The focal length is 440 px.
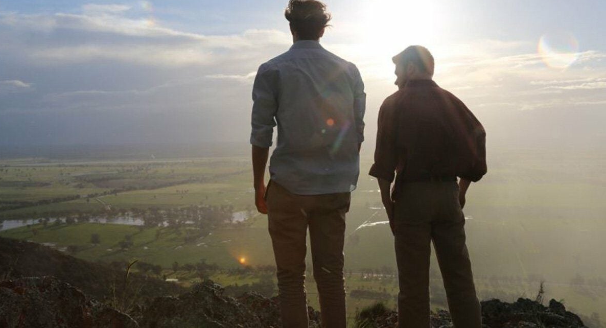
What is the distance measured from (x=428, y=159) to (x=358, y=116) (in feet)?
2.07

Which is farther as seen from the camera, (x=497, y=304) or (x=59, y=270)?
(x=59, y=270)

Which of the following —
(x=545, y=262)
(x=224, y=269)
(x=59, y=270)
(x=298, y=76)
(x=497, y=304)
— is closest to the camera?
(x=298, y=76)

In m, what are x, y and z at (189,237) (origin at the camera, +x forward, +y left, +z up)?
(70.63, 18.24, -11.82)

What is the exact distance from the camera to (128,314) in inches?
144

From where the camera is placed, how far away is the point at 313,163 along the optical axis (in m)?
3.14

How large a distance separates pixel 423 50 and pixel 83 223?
8220cm

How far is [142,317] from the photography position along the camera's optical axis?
3.56m

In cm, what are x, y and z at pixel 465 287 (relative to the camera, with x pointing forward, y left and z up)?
(334, -124, -94)

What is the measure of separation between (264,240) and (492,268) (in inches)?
1278

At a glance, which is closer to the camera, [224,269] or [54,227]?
[224,269]

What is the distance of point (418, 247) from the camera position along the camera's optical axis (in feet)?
10.8

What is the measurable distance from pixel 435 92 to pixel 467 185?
84 cm

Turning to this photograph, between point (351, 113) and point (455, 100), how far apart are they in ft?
2.80

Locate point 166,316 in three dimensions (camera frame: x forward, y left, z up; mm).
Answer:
(3496, 1090, -1216)

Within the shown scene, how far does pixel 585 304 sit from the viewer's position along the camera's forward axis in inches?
1674

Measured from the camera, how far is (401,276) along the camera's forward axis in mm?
3375

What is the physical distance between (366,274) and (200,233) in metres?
36.7

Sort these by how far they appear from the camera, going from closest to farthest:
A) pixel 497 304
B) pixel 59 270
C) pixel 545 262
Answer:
1. pixel 497 304
2. pixel 59 270
3. pixel 545 262

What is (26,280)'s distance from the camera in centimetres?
315

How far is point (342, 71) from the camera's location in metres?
3.33

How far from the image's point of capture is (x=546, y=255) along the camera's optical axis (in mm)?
64813

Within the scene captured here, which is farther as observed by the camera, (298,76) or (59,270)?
(59,270)
